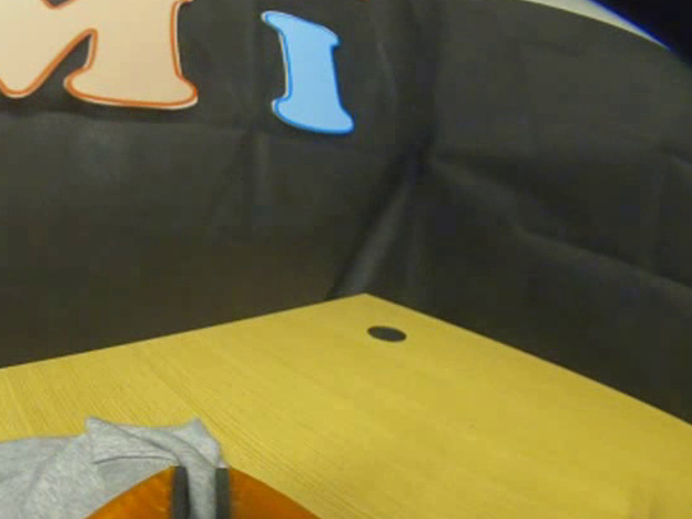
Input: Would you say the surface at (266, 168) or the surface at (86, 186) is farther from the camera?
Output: The surface at (266, 168)
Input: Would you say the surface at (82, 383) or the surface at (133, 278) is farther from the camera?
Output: The surface at (133, 278)
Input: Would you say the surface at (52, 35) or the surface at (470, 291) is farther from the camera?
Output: The surface at (470, 291)
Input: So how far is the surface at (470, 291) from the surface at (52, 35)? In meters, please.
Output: About 0.877m
